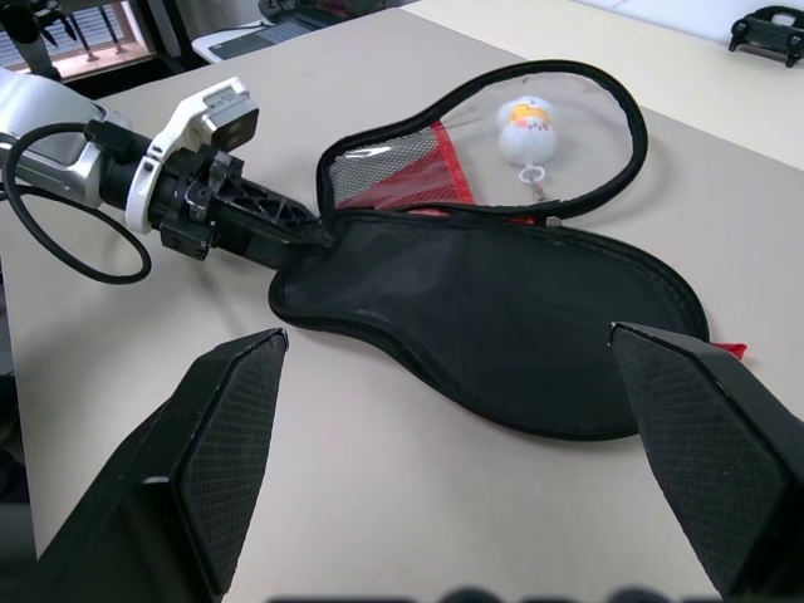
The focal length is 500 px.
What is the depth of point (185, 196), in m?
0.304
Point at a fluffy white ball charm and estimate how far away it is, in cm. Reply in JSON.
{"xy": [529, 138], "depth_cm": 41.8}
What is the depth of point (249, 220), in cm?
32.2
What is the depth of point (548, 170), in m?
0.423
